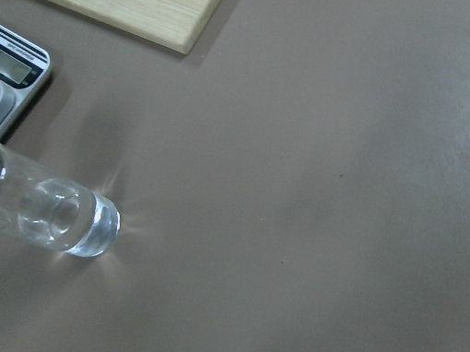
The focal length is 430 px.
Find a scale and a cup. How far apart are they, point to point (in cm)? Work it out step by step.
Scale: at (25, 64), depth ≈ 45.2 cm
Cup: at (48, 211), depth ≈ 32.0 cm
Offset across the image ≈ 18.0 cm
Depth offset = 45.2 - 32.0 = 13.2 cm
Straight-line distance = √(offset across the image² + depth offset²) = √(18.0² + 13.2²) = 22.3 cm
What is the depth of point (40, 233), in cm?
32.6
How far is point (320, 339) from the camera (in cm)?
35.8
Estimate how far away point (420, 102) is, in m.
0.405
